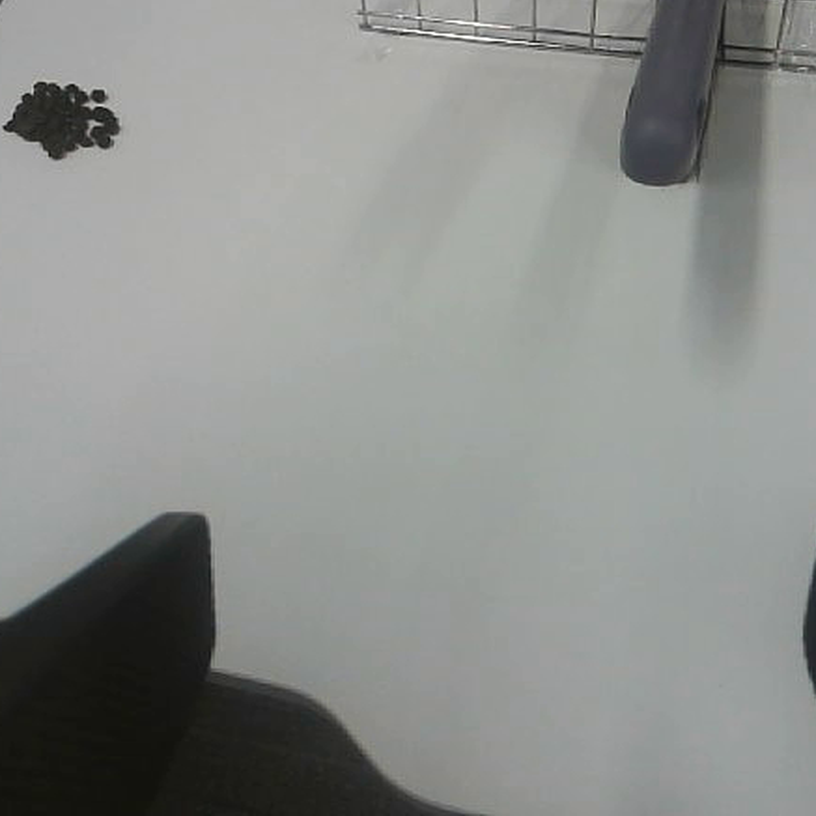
**Report the horizontal and vertical correction that brings the gripper in line with the dustpan handle @ column 669, row 98. Measure in inches.**
Right: 2.4 inches, then up: 1.3 inches.

**Looking down the gripper's axis, how far ahead of the tips is the dustpan handle @ column 669, row 98? Measure in inches.**
Roughly 9.2 inches.

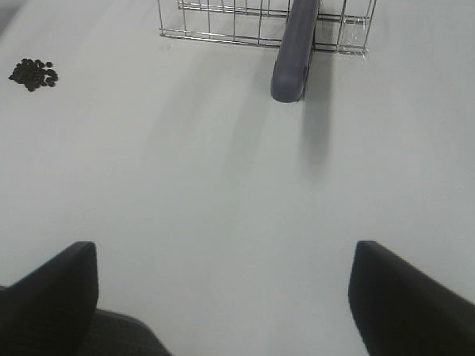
**Report the horizontal and vertical correction that brings the gripper in line with the dustpan handle @ column 291, row 65. Measure in inches.**
Right: 2.4 inches, then up: 1.3 inches.

**Looking down the gripper's axis, how far ahead of the tips is the dustpan handle @ column 291, row 65? Measure in inches.**
Roughly 9.2 inches.

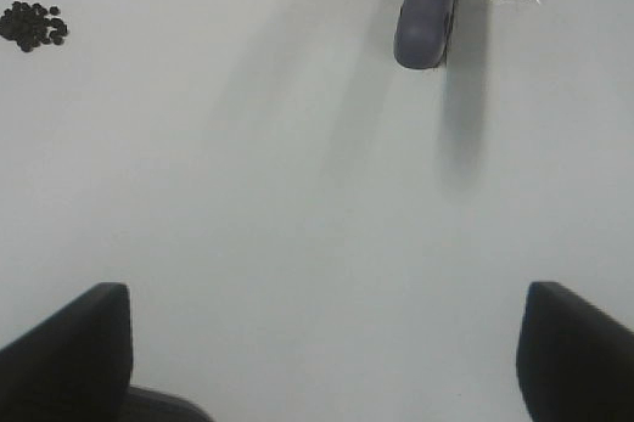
**Report the horizontal and vertical correction that brings the gripper in line with the dustpan handle @ column 424, row 21. Measure in inches.**
Right: 2.3 inches, then up: 1.2 inches.

**Looking down the gripper's axis, how far ahead of the tips is the dustpan handle @ column 424, row 21? Measure in inches.**
Roughly 9.0 inches.

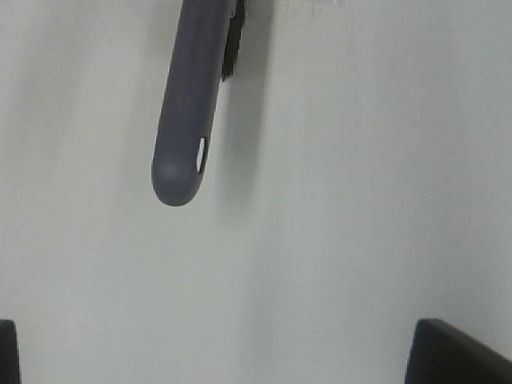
**Looking down the gripper's axis, how far ahead of the tips is the brush @ column 210, row 24? Measure in inches.**
Roughly 8.3 inches.

